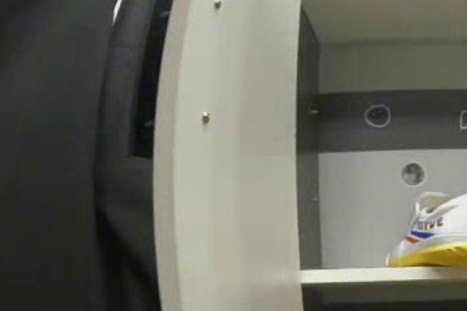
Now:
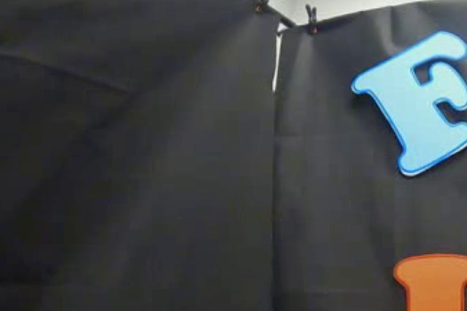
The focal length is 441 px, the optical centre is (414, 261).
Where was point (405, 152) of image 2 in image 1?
hidden
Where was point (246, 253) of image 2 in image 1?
[74, 142]
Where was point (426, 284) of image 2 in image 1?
hidden
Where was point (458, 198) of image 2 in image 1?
hidden
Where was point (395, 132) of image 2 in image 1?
hidden
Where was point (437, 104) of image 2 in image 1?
hidden
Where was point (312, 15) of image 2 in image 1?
out of view
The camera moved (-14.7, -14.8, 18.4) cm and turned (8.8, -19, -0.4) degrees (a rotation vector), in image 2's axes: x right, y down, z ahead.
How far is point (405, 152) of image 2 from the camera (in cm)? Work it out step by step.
In image 1: hidden, so can't triangulate
Estimated depth ≈ 84.4 cm
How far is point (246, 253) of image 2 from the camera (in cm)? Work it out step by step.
In image 1: (74, 142)
Lens distortion: too large to triangulate
Estimated depth ≈ 74.9 cm
